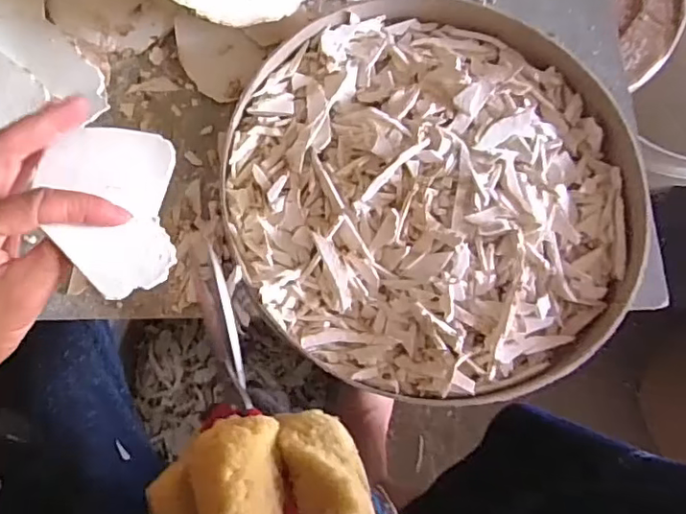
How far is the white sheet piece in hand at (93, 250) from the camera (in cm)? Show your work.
Opposite edges: (105, 127), (106, 300)
Physical size ~ 9.2 cm
Apparent size = sqrt((106 - 105)**2 + (300 - 127)**2) = 173 px
Focal length ~ 560 px
Distance from the camera = focal length * physical size / apparent size = 560 * 9.2 / 173 = 29.8 cm
